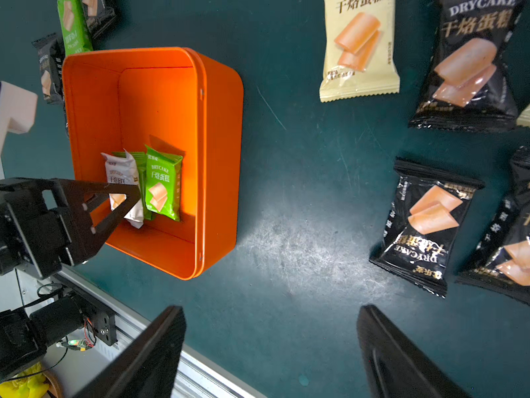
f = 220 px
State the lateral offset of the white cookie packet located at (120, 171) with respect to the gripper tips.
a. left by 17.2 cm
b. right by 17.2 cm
a.
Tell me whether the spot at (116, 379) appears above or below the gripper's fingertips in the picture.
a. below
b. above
a.
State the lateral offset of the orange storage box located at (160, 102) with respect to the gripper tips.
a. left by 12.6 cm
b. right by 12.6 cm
a.
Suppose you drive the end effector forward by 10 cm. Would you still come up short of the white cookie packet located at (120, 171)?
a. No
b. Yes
b.
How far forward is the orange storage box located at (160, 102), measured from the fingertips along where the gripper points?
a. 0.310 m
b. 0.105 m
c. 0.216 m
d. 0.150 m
c.
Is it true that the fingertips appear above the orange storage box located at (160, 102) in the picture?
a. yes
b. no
b.
